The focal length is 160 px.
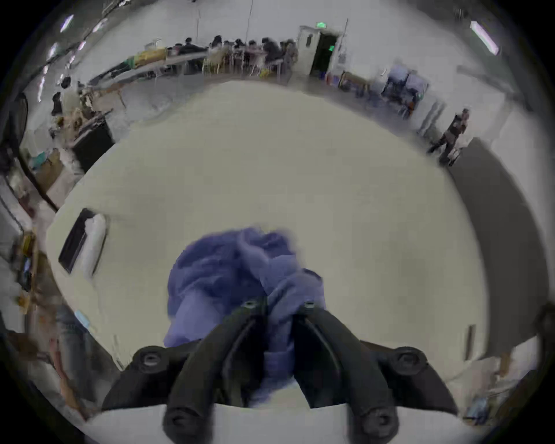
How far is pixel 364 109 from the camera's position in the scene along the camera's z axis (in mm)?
4404

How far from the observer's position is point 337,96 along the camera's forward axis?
4.527 meters

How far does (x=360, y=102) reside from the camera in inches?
171.25

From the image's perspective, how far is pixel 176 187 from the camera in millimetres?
486

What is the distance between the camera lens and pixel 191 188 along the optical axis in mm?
486
